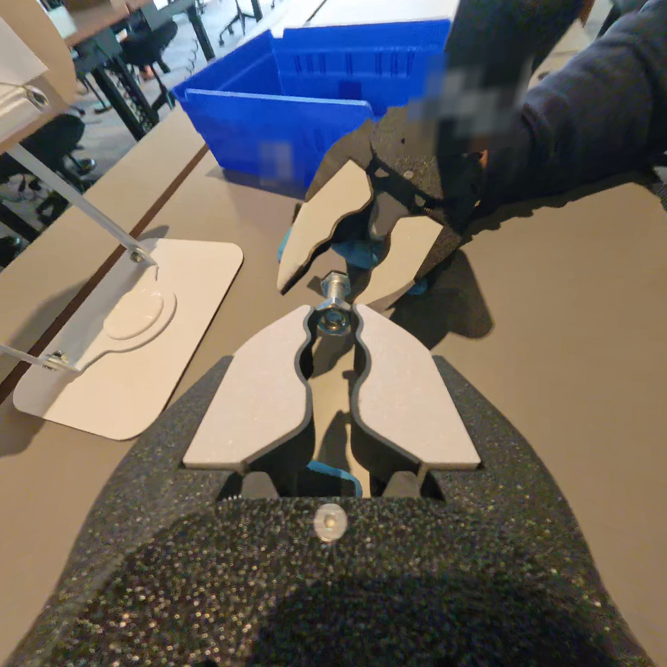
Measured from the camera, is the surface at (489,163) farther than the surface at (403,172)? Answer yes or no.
yes

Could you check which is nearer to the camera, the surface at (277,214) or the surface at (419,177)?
the surface at (419,177)

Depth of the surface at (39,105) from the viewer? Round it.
21 cm

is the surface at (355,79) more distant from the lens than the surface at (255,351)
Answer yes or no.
yes

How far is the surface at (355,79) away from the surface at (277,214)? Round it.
25 cm

